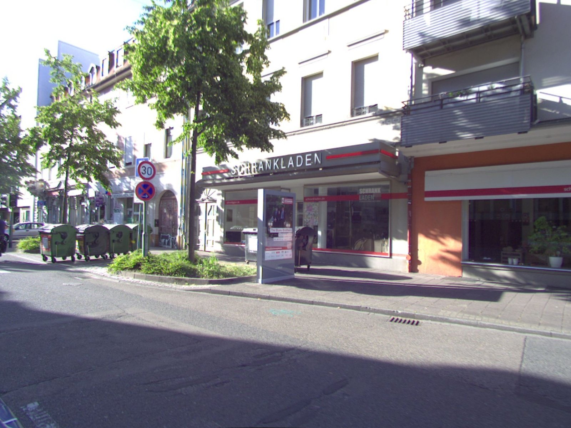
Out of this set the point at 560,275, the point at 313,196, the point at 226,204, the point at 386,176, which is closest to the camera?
the point at 560,275

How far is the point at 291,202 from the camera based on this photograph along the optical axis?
10184 millimetres

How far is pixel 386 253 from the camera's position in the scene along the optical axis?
12.7m

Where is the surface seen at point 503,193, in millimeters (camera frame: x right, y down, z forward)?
(6029, -562, 10293)

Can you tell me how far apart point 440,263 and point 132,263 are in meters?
9.31

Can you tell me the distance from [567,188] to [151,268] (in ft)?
36.6

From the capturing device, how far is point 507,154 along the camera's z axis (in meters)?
10.4

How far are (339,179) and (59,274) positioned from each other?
9.63 metres

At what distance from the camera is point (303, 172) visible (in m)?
12.8

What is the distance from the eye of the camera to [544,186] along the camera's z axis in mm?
9746

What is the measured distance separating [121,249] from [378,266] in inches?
419

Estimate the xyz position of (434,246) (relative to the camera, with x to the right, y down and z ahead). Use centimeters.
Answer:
(464, 100, 1146)

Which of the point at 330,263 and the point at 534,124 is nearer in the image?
the point at 534,124

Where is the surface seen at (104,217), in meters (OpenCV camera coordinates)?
(-13.53, 0.24, 25.80)

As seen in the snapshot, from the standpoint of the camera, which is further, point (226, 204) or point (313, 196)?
point (226, 204)

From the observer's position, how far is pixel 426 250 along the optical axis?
38.0 feet

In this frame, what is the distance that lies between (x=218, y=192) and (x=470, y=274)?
38.4 feet

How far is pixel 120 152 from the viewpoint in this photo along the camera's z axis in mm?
20227

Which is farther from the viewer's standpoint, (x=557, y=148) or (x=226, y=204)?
(x=226, y=204)

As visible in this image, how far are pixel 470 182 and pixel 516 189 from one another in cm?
115

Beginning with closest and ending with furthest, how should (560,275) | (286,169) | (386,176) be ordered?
(560,275)
(386,176)
(286,169)

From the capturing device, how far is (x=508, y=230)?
15.6m

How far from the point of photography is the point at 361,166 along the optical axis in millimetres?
11448
